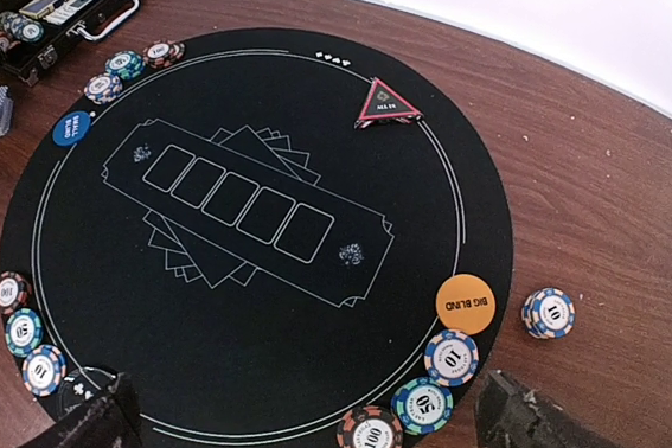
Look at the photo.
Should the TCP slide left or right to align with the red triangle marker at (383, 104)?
right
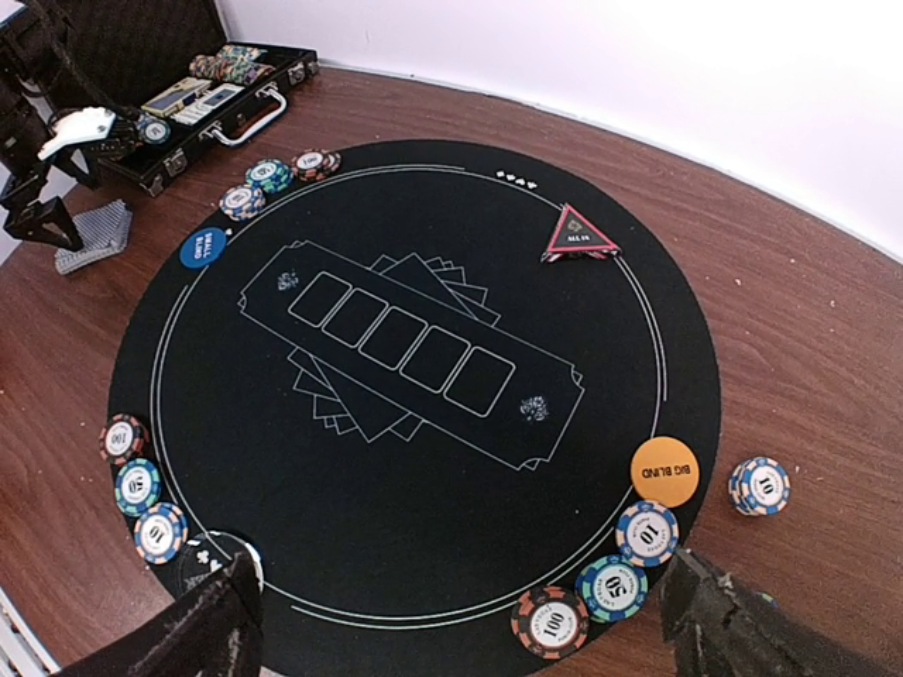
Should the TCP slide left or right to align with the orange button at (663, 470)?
right
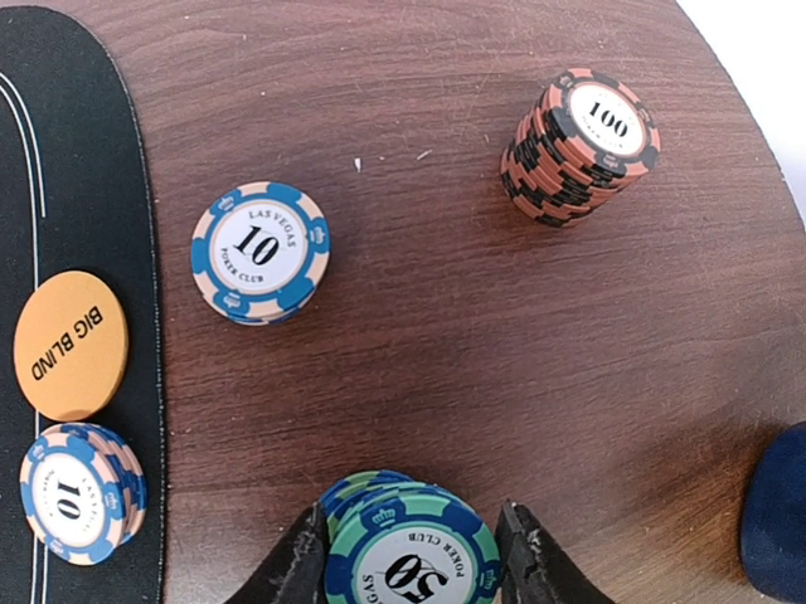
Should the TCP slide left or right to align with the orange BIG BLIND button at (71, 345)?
left
